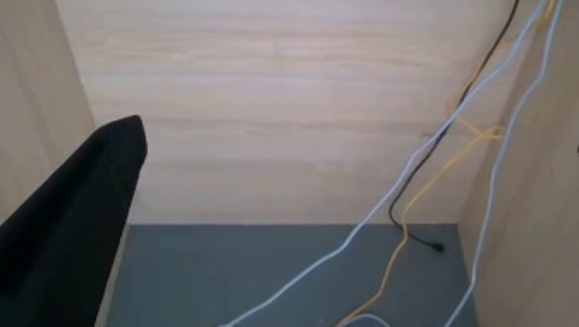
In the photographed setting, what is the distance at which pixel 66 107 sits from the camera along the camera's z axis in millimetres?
976

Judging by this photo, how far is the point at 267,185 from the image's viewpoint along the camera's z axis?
1.26m

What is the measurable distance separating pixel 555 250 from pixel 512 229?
162 millimetres

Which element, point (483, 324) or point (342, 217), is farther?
point (342, 217)

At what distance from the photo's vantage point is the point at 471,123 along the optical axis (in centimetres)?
109.8

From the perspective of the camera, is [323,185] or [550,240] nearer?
[550,240]

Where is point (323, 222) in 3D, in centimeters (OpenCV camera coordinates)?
(8.8, 14.3, 136.5)

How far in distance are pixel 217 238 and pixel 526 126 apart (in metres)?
0.73

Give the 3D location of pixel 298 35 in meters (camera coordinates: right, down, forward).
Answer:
(0.018, -0.217, 0.966)

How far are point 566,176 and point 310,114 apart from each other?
473 millimetres

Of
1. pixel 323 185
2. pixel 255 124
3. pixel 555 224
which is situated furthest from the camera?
pixel 323 185

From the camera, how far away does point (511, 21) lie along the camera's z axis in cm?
91.8

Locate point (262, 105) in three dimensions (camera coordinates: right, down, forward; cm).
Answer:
(-4.7, -10.8, 108.6)

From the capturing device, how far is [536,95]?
953mm

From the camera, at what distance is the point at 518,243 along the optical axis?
102.4cm

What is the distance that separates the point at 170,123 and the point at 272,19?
31.1 centimetres

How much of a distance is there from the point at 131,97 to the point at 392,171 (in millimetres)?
555

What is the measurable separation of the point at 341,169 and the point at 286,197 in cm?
15.3

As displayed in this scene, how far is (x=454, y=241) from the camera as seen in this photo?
4.354ft

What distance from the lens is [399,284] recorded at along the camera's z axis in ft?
4.16

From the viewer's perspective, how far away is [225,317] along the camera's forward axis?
1.23 metres

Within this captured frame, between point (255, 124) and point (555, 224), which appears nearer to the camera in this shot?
point (555, 224)

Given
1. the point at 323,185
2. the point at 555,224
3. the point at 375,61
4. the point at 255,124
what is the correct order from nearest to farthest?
the point at 555,224
the point at 375,61
the point at 255,124
the point at 323,185
